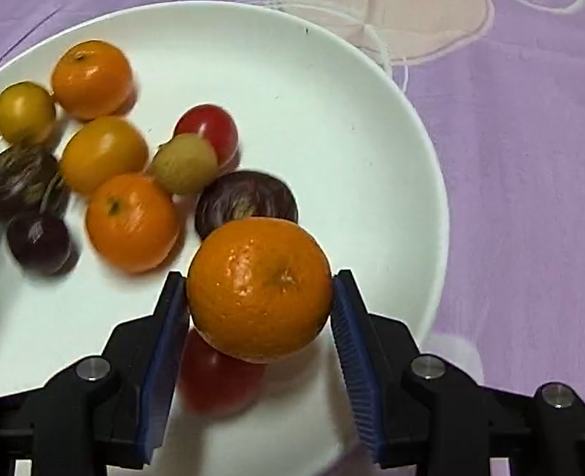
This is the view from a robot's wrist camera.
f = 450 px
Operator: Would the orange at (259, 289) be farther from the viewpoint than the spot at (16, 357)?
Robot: no
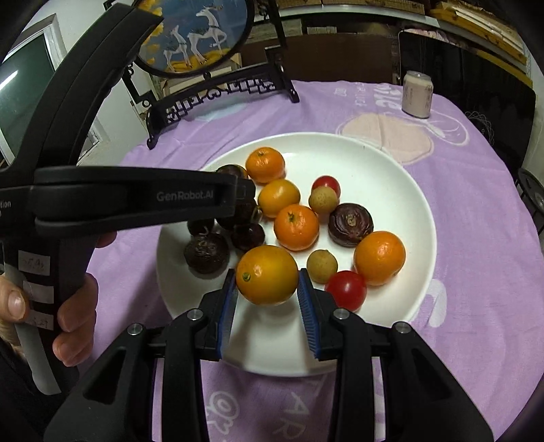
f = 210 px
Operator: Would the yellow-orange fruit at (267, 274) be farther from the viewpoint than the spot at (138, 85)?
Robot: no
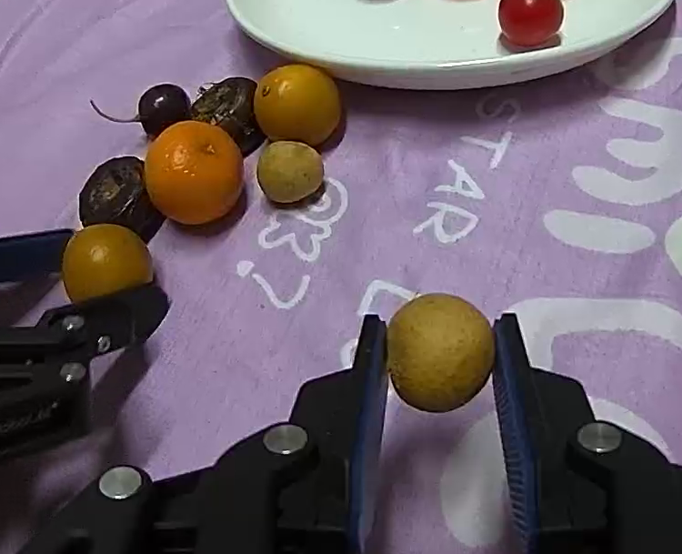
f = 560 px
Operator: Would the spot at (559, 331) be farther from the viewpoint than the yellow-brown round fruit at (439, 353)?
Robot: yes
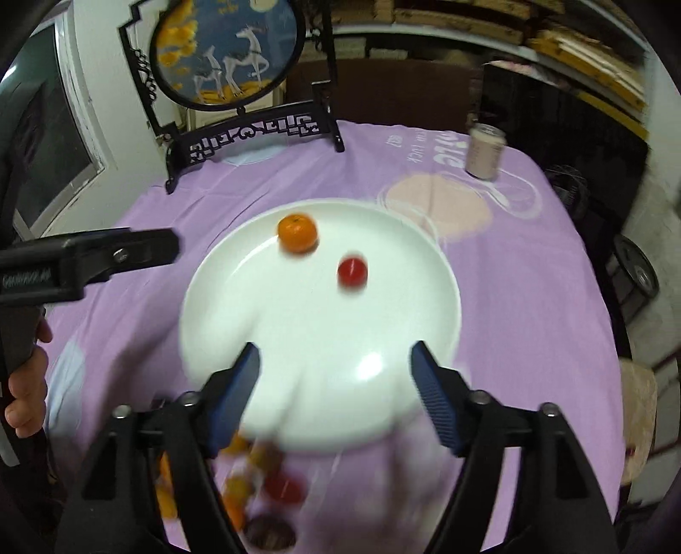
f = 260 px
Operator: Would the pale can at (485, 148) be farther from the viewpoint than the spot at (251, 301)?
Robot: yes
